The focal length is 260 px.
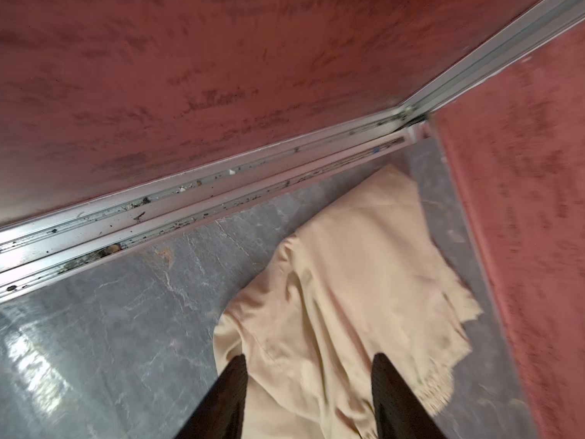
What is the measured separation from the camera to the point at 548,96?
0.284 m

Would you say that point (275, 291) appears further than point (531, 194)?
No

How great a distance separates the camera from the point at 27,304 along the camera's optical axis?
0.233m

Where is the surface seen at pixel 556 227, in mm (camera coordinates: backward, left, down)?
(-316, -345, 10)

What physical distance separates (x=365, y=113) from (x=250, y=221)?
0.243 meters

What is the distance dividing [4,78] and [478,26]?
348 millimetres

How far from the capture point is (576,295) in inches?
12.56

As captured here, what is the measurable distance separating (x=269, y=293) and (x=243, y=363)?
0.516 ft

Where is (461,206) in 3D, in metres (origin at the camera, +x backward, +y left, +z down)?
(-0.401, -0.274, -0.020)

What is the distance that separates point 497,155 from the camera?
1.157 feet

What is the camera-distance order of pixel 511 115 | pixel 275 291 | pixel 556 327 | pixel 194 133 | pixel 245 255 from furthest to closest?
pixel 556 327
pixel 511 115
pixel 245 255
pixel 275 291
pixel 194 133

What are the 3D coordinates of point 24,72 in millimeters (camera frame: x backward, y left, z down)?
(-111, 106, -55)

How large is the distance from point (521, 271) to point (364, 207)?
29.5 centimetres

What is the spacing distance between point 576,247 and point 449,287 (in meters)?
0.156

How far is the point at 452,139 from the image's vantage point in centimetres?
40.6

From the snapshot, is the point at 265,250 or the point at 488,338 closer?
the point at 265,250

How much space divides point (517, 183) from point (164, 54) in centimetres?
43.2

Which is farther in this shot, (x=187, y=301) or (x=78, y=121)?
(x=187, y=301)

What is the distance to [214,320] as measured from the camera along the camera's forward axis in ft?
0.896

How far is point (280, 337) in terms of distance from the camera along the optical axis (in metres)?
0.254

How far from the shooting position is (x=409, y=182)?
1.018ft

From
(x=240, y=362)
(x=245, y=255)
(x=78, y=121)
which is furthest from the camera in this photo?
(x=245, y=255)

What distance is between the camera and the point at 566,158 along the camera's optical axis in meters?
0.286
